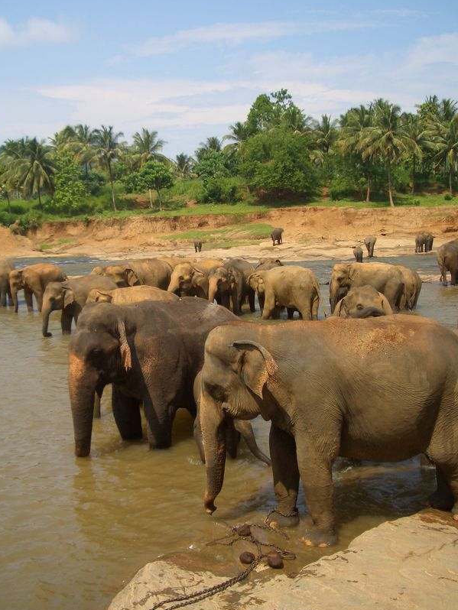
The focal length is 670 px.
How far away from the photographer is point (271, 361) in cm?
456

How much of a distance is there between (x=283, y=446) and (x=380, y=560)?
1.19 meters

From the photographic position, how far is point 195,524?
218 inches

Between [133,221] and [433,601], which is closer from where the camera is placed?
[433,601]

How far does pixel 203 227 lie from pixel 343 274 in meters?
36.0

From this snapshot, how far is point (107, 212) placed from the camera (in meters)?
58.5

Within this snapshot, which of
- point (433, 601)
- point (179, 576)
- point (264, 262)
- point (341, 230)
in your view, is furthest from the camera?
point (341, 230)

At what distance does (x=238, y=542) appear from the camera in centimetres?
499

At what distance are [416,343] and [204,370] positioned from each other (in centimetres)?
155

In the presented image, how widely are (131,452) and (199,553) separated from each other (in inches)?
101

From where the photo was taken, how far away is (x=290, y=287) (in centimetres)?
1535

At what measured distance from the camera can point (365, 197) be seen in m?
53.2

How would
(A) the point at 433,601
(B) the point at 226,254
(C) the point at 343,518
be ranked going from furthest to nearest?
(B) the point at 226,254 → (C) the point at 343,518 → (A) the point at 433,601

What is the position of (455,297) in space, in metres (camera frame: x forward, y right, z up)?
(19.39, 6.59, 0.21)

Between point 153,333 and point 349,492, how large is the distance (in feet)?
8.40

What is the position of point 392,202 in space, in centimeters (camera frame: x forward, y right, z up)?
(4935, 1215, 758)

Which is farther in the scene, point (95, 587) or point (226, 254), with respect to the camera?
point (226, 254)

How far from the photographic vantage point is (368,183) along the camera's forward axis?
51.2 metres

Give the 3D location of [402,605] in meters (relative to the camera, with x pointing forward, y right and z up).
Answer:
(3.65, 0.95, -1.64)

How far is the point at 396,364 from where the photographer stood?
4766 millimetres

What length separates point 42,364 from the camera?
40.8 feet

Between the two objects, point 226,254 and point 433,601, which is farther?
point 226,254

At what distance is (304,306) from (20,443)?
8573mm
